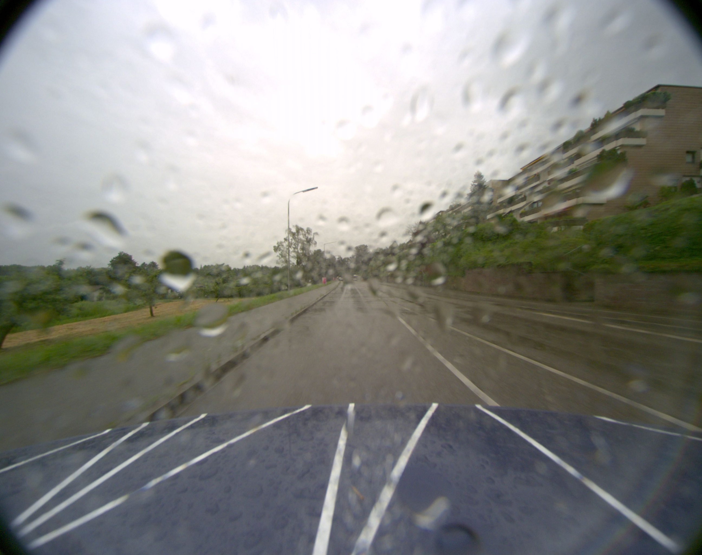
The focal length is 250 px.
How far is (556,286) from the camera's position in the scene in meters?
12.2

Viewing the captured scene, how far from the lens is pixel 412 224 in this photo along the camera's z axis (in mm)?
42323

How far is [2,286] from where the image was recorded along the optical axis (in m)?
12.9

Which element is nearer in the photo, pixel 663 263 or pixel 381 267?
pixel 663 263

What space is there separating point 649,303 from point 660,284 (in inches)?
28.9

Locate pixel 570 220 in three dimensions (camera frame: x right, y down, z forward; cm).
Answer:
(2062, -563, 2331)

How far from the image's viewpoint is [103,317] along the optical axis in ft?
95.7

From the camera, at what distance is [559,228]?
78.0 feet

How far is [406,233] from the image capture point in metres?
43.2

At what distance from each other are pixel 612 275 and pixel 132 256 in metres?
89.8

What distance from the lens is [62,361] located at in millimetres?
4343

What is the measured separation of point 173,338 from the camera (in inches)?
252

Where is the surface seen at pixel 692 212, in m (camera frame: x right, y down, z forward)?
(10.54, -2.10, 7.64)

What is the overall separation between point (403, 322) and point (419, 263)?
103 feet

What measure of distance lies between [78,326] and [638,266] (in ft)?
125

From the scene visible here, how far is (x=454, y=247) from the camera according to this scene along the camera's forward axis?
86.5 ft

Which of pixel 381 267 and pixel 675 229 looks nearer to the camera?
pixel 675 229

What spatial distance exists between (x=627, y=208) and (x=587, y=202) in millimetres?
3373

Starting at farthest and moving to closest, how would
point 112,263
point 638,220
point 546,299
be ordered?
point 112,263
point 546,299
point 638,220

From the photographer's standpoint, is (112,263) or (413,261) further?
(112,263)

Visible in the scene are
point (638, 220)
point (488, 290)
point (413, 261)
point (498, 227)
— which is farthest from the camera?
point (413, 261)

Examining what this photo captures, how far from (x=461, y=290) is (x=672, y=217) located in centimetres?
1407

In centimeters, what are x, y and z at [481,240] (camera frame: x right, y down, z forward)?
(1138, -348, 2178)
